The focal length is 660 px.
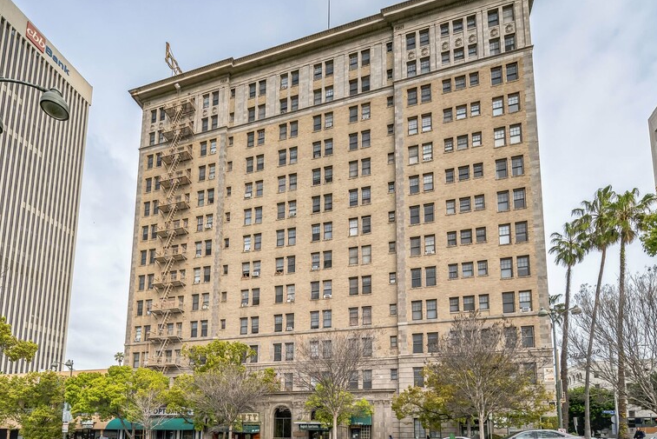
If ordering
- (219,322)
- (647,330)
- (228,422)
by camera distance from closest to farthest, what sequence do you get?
(647,330), (228,422), (219,322)

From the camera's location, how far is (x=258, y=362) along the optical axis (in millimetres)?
66232

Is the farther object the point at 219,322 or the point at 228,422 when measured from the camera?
the point at 219,322

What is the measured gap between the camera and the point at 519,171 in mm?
58200

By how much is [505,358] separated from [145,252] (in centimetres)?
4909

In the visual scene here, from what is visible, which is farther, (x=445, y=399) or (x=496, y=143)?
(x=496, y=143)

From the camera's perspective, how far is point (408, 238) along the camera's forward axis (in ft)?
201

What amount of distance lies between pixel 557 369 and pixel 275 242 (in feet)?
108

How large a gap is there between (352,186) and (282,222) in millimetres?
8514

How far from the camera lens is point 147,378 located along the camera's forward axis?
60128mm

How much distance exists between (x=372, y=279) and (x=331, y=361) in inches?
550

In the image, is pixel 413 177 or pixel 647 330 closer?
pixel 647 330

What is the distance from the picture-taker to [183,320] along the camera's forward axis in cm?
7163

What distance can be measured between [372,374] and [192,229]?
89.3 ft

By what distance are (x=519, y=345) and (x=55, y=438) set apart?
43531 millimetres

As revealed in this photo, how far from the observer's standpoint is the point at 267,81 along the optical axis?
75.1 meters

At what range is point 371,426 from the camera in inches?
2270

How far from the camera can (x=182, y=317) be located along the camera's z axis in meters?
71.8

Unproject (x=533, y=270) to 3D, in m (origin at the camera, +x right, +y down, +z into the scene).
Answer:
(17.09, 4.27, 55.23)

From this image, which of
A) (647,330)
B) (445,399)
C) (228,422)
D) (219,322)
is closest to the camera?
(647,330)

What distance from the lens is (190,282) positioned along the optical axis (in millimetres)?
72316

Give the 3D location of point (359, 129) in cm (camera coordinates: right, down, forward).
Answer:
(320, -926, 6755)

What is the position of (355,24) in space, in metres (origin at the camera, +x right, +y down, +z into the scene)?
(2.83, -20.46, 69.10)
